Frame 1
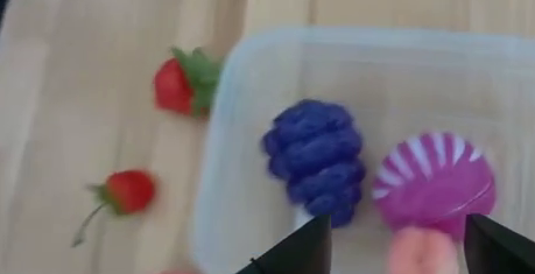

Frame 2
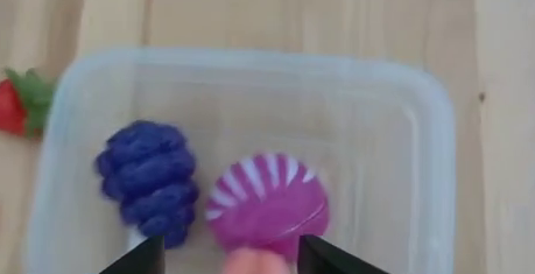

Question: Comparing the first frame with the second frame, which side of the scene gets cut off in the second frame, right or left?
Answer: left

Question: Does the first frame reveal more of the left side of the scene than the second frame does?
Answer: yes

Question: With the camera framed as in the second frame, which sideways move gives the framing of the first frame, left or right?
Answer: left

